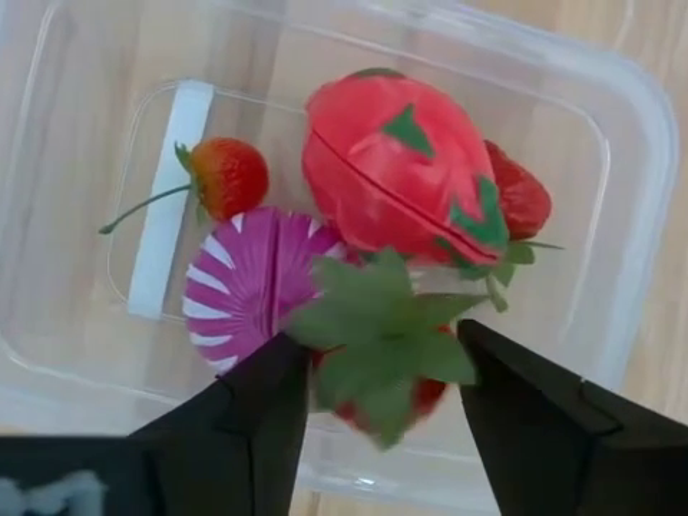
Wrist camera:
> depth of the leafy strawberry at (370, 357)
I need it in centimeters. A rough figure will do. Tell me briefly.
The range from the camera to the leafy strawberry at (370, 357) is 9cm.
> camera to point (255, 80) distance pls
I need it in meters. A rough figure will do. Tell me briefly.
Point (255, 80) is at a depth of 0.16m.
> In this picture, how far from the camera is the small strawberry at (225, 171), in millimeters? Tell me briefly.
The z-distance from the camera to the small strawberry at (225, 171) is 136mm.
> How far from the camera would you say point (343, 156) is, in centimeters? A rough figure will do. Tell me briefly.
Along the camera's viewing axis, point (343, 156) is 11cm out.
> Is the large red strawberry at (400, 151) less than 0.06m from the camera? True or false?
false
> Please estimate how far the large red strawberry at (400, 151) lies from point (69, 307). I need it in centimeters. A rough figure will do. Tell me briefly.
From the large red strawberry at (400, 151) to point (69, 307) it is 12cm.
